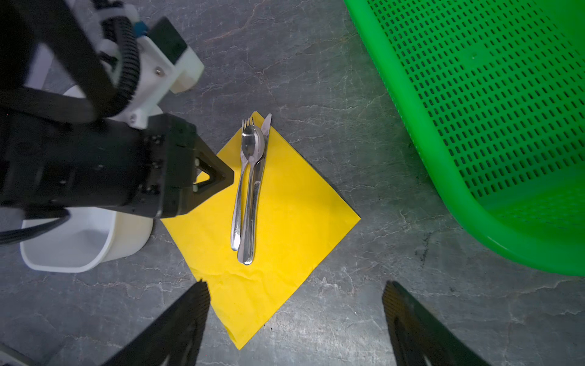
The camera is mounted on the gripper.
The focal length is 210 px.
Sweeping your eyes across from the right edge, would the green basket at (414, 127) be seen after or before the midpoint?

before

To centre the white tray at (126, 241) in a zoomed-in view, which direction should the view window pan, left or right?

left

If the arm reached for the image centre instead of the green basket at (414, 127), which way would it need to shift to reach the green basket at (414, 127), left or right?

right

